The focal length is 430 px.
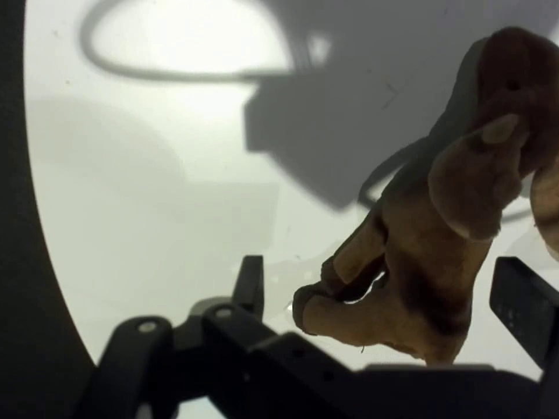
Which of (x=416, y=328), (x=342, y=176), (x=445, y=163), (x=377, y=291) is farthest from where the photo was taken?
(x=342, y=176)

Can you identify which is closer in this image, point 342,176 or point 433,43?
point 433,43

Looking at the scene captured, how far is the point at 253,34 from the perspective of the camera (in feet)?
0.771

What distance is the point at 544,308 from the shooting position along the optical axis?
0.405 ft

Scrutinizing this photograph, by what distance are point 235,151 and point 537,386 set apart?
20.9 cm

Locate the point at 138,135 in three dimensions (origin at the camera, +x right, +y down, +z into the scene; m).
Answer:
(-0.084, -0.044, 0.260)

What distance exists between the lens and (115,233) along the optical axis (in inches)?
11.45

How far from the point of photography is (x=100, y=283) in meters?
0.309

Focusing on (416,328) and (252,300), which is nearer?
(252,300)

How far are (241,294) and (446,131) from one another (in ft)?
0.623

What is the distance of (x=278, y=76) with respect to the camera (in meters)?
0.245

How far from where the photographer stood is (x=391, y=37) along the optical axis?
0.236 m

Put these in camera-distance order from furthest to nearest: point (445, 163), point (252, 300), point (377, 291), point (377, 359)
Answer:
point (377, 359)
point (377, 291)
point (445, 163)
point (252, 300)

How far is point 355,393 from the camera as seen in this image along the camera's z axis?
78 mm

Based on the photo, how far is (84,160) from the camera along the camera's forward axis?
26.7 cm

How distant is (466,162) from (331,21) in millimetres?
107

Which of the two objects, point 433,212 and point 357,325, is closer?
point 433,212

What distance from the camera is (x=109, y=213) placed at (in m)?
0.284

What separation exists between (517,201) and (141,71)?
25.3cm

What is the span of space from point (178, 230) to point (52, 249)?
86 mm

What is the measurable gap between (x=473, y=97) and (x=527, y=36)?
4.8cm

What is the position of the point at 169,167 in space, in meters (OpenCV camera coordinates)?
(-0.068, -0.026, 0.270)

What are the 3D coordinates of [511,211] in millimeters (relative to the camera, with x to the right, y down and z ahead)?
(160, 1, 288)
